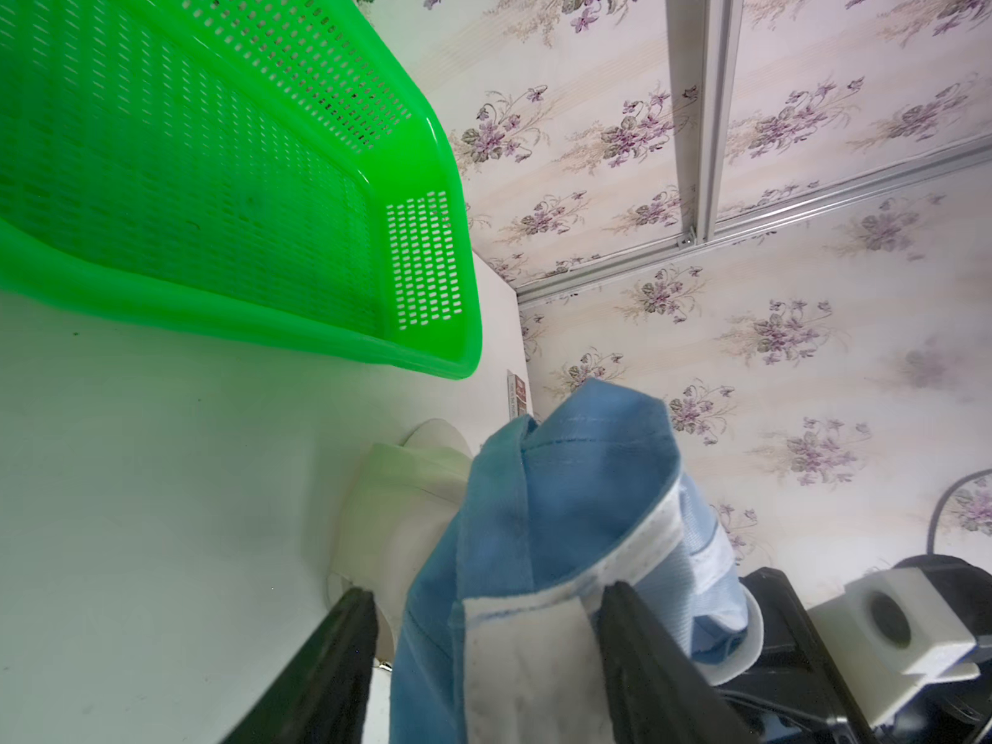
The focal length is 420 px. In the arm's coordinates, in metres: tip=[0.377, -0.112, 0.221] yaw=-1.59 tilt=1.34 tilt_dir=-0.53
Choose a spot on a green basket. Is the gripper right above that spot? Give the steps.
Green basket: at (191, 166)
Going straight down, the gripper lands at: (33, 621)
Error right in the picture ~ -0.031 m (measured in the arm's xy plane; from this camera angle, the point appears right of the landing spot)
Error up in the picture ~ 0.241 m
Picture right, in the arm's axes = (cos(yaw), sin(yaw)) = (cos(-1.59), sin(-1.59)) = (-0.019, -1.000)
Picture up, in the arm's axes = (-sin(yaw), cos(yaw)) = (1.000, -0.019)
Move = error right * picture right + error up * picture up = -0.031 * (-0.019, -1.000) + 0.241 * (1.000, -0.019) = (0.242, 0.026) m
Target = tip + move = (0.377, -0.112) + (0.242, 0.026) = (0.619, -0.086) m
Distance to move = sqrt(0.242**2 + 0.026**2) = 0.243 m
Lined up (within 0.02 m)? 0.243 >= 0.02, so no
